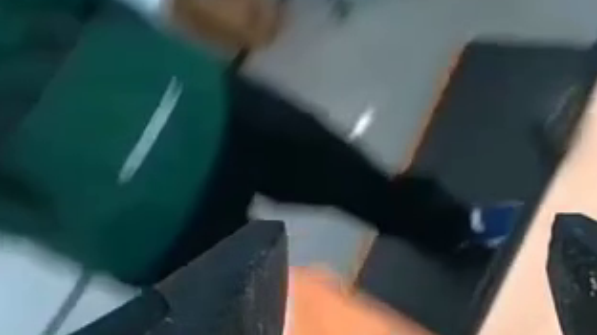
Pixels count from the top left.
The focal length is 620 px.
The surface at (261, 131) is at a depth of 87 centimeters.
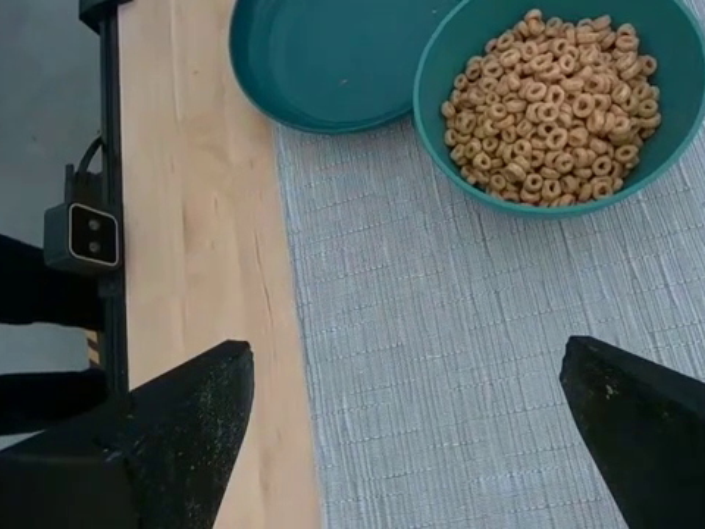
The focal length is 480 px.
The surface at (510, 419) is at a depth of 29 centimeters.
